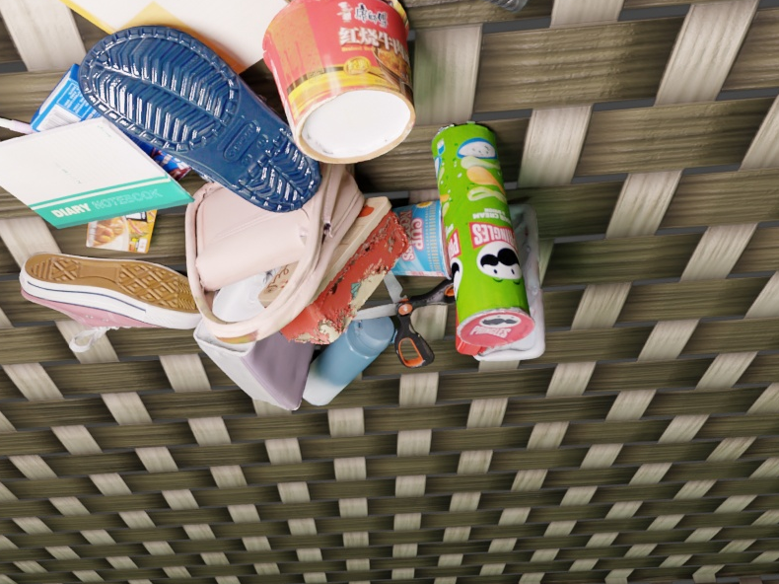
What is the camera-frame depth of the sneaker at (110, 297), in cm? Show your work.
Opposite edges: (23, 296), (192, 296)
Actual size across the line of sight ≈ 21.8 cm
Size in the image = 192 − 23 = 169 px
Focal length ≈ 900 px
Depth = focal length × actual size / size in the image = 900 × 21.8 / 169 = 116.1 cm
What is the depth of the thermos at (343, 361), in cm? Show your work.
Opposite edges: (304, 400), (389, 317)
Actual size across the line of sight ≈ 17.8 cm
Size in the image = √((389 − 304)² + (400 − 317)²) = 119 px
Depth = focal length × actual size / size in the image = 900 × 17.8 / 119 = 134.6 cm
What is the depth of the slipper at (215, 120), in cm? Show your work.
Opposite edges: (99, 41), (314, 196)
Actual size across the line of sight ≈ 25.3 cm
Size in the image = √((314 − 99)² + (196 − 41)²) = 265 px
Depth = focal length × actual size / size in the image = 900 × 25.3 / 265 = 85.9 cm
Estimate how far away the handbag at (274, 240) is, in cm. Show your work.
Opposite edges: (186, 209), (361, 209)
Actual size across the line of sight ≈ 18.3 cm
Size in the image = 361 − 186 = 175 px
Depth = focal length × actual size / size in the image = 900 × 18.3 / 175 = 94.1 cm
